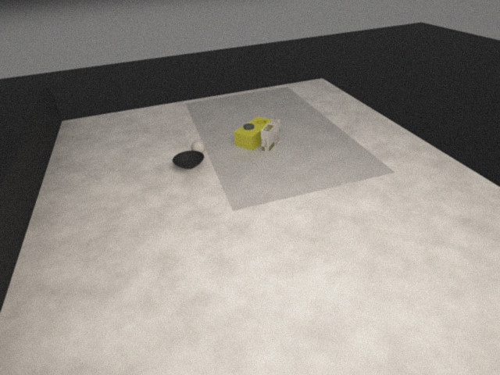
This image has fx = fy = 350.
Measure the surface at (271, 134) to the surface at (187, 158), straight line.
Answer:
9.6 inches
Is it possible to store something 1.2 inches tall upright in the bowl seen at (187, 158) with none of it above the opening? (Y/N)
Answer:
N
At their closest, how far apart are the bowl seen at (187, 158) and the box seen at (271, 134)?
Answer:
6.5 inches
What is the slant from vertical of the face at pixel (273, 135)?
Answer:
0°
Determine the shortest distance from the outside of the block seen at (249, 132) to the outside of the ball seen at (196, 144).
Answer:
3.5 inches
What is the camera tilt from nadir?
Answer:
55°
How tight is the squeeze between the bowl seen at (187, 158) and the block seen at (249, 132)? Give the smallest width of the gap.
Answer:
4.6 inches
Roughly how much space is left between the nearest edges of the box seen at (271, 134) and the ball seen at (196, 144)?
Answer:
6.3 inches
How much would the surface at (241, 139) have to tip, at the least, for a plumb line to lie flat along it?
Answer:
0°
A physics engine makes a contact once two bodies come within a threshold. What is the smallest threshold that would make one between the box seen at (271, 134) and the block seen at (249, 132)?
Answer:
0.4 inches
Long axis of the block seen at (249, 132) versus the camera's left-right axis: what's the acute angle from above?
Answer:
55°
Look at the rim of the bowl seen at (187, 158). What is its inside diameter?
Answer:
3.1 inches
